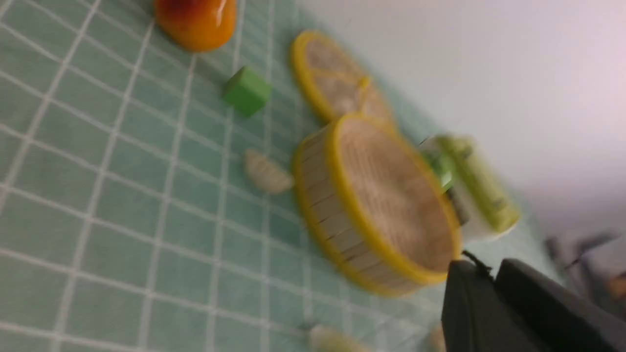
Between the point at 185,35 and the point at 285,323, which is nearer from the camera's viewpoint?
the point at 285,323

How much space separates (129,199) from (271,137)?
0.633ft

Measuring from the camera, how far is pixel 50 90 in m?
0.31

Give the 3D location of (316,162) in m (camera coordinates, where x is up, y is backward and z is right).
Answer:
(0.020, -0.457, 0.000)

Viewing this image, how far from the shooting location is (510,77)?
0.88 meters

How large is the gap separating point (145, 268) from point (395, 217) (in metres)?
0.33

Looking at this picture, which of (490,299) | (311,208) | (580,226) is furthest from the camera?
(580,226)

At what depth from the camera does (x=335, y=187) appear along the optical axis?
42.9cm

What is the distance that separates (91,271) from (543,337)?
26.3 centimetres

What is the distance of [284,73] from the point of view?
56.6 cm

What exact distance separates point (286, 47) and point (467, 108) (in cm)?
48.9

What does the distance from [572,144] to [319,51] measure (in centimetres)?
71.0

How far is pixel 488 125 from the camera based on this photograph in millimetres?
978

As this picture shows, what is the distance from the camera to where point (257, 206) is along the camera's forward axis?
0.41 meters

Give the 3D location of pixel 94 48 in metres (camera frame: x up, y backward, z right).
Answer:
(0.108, -0.360, -0.180)

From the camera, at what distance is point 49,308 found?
24.9cm

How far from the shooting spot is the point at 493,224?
658 millimetres

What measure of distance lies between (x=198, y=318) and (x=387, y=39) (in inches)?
25.37

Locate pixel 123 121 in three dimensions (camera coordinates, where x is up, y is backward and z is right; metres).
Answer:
(0.048, -0.347, -0.151)

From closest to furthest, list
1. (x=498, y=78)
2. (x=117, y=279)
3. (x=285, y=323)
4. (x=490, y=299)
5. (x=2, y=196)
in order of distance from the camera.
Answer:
(x=490, y=299) → (x=2, y=196) → (x=117, y=279) → (x=285, y=323) → (x=498, y=78)

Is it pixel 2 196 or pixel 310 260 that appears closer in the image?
pixel 2 196

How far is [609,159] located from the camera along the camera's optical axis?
1.06 metres

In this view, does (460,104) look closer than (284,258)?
No
